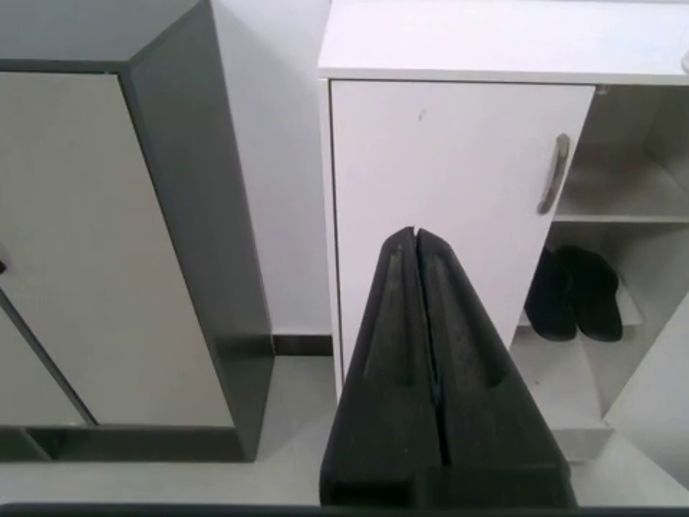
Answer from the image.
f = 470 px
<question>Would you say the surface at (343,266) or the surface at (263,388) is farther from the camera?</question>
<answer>The surface at (263,388), I'd say.</answer>
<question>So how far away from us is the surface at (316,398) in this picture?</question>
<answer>The camera is 116.1 cm from the surface at (316,398).</answer>
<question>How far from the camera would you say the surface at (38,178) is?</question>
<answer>That's 57.3 cm.</answer>
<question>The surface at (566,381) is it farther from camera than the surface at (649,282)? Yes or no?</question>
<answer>yes</answer>
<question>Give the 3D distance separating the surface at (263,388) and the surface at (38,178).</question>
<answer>I'd say 70.7 cm.</answer>
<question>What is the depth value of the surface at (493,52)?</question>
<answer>The depth is 50.1 cm.</answer>
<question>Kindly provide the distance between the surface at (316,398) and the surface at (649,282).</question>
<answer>It comes to 76.5 cm.</answer>
